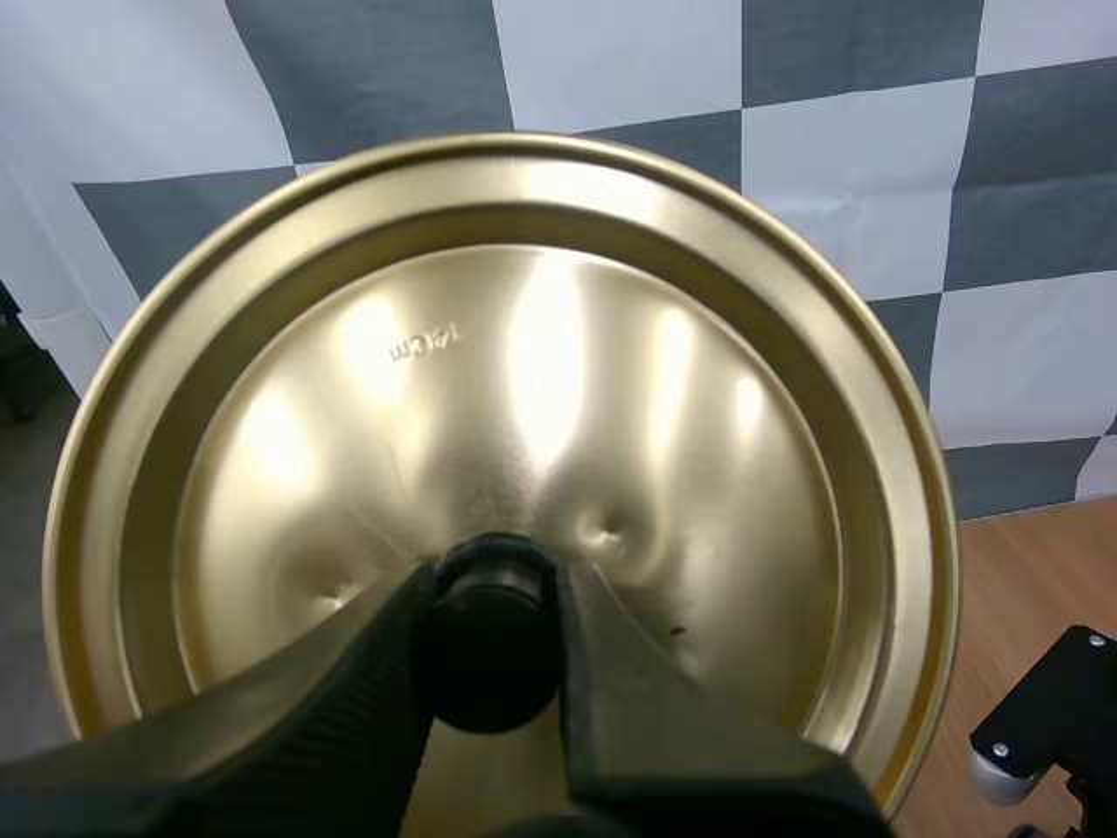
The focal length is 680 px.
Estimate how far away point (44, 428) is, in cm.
233.3
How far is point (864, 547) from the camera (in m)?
0.15
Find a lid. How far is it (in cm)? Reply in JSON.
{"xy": [548, 339], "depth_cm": 15.2}
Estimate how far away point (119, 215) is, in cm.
46.3
